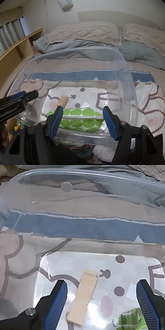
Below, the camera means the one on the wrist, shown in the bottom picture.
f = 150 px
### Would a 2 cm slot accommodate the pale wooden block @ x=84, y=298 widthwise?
no

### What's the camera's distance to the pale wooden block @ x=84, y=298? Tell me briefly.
About 28.2 cm.

